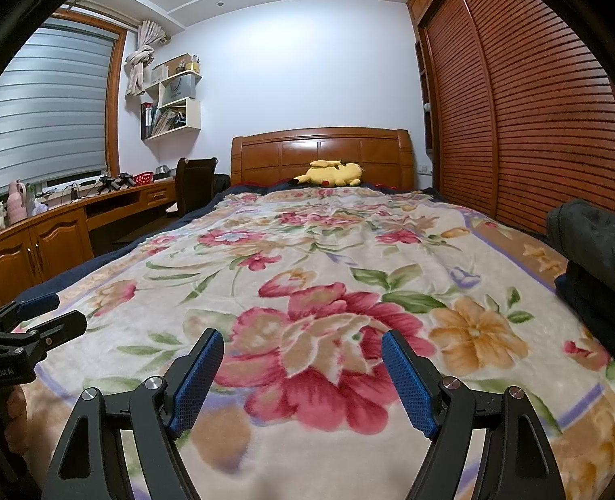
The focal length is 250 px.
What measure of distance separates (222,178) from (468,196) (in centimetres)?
170.0

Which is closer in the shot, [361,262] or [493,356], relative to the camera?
[493,356]

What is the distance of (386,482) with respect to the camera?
111mm

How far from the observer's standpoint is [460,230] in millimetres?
620

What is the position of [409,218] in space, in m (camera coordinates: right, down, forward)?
(0.355, -0.114, 0.847)

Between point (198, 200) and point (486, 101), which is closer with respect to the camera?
point (486, 101)

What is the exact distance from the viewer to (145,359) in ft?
0.777

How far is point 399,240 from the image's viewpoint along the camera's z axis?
2.017ft

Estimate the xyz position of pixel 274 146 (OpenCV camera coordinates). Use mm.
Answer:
(-250, -790, 1838)

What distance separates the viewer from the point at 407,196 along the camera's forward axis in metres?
1.458

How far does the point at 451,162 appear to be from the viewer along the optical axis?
1256 mm

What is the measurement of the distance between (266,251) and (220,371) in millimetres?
401

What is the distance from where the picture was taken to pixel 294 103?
5.851ft

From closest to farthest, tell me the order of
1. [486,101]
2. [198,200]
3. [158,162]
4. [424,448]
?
[424,448] → [486,101] → [198,200] → [158,162]

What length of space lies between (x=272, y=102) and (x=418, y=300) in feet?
6.459

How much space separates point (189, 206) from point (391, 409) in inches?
57.45

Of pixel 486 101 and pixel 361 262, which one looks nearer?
pixel 361 262

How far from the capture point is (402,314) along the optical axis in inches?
12.34

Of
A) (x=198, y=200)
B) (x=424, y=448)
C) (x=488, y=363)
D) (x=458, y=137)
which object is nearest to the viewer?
(x=424, y=448)

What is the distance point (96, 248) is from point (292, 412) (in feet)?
4.983

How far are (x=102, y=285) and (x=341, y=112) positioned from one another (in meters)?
1.890

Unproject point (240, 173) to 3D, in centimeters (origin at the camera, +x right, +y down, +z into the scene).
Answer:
(-51.8, -60.1, 189.3)

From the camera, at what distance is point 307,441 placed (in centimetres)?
15.4
